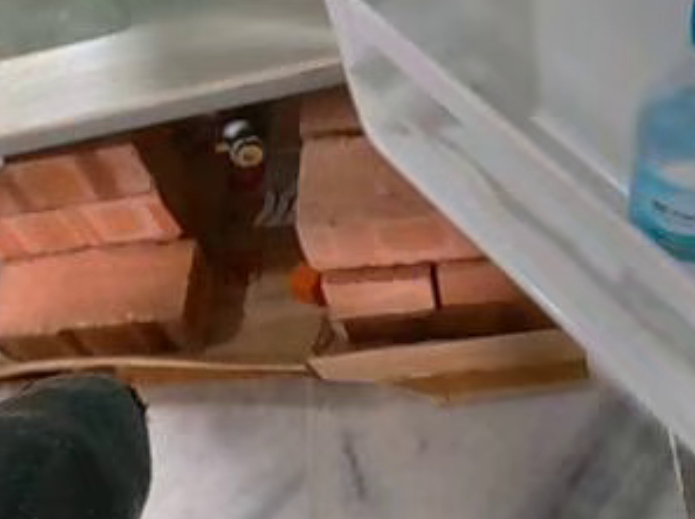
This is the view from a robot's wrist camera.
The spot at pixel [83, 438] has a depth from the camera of 3.3 in.
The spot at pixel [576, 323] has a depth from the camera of 20.2 in.
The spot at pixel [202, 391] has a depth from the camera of 36.0 in.
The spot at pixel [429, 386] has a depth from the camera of 33.9 in.
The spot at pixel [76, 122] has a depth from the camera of 32.1 in.
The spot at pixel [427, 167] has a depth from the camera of 24.0 in.
